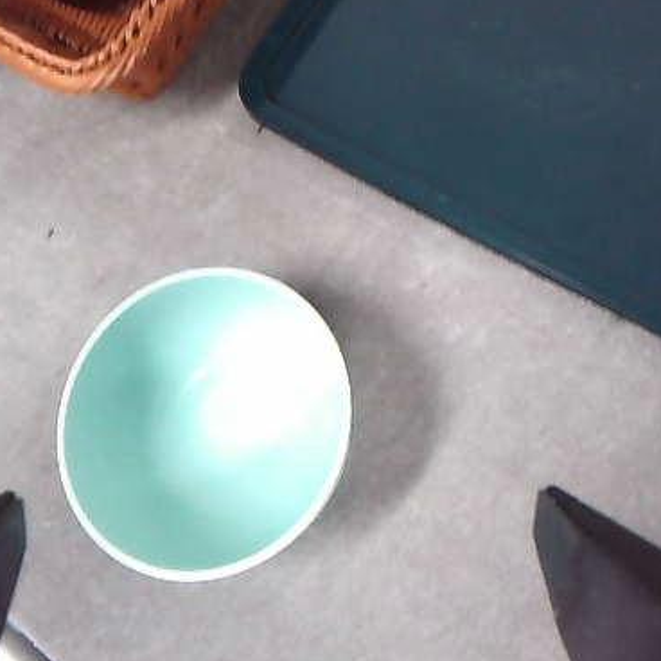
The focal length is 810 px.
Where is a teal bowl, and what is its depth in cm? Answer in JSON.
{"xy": [203, 414], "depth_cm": 37.1}
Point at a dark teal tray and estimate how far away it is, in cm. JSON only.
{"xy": [608, 97], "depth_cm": 35.8}
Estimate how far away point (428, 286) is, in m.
0.36
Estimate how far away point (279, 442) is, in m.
0.36
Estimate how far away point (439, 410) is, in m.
0.34
